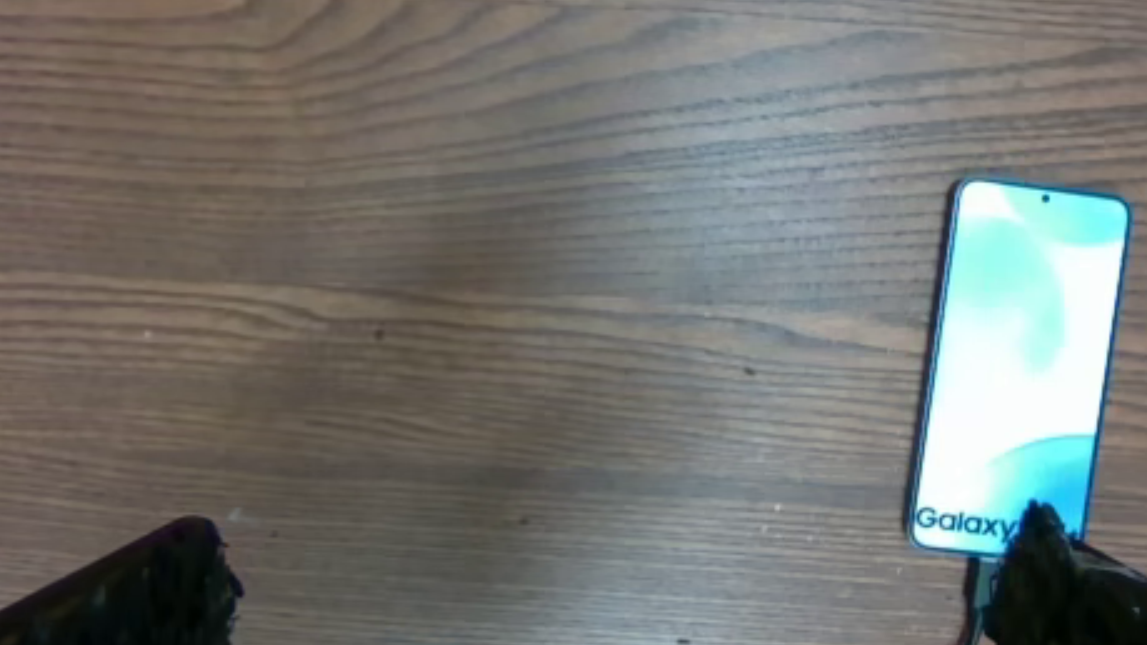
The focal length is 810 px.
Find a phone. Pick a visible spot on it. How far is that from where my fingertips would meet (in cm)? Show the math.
Where the fingertips would meet: at (618, 566), depth ≈ 9.5 cm
Phone: at (1038, 238), depth ≈ 33.8 cm
Ahead = object depth - fingertip depth = 33.8 - 9.5 = 24.3 cm
Right of the fingertips ≈ 17.3 cm
Down from the fingertips ≈ -5.1 cm
Total distance = √(ahead² + right² + down²) = √(24.3² + 17.3² + (-5.1)²) = 30.3 cm
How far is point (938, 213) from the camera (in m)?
0.34
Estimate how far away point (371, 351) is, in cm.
34.2
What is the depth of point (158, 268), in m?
0.34
